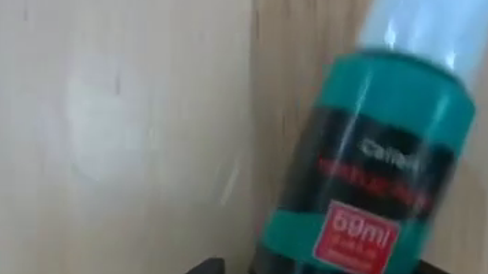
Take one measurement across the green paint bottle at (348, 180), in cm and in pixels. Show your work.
Actual span ≈ 2.8 cm
Opposite edges: (294, 159), (430, 213)
Span in the image = sqrt((430 - 294)^2 + (213 - 159)^2) = 146 px
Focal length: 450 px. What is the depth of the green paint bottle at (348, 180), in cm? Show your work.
Depth = focal length * actual span / span in the image = 450 * 2.8 / 146 = 8.6 cm
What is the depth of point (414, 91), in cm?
8.0
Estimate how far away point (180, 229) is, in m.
0.117
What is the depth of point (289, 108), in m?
0.116
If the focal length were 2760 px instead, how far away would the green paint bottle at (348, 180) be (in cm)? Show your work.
Depth = focal length * actual span / span in the image = 2760 * 2.8 / 146 = 52.9 cm
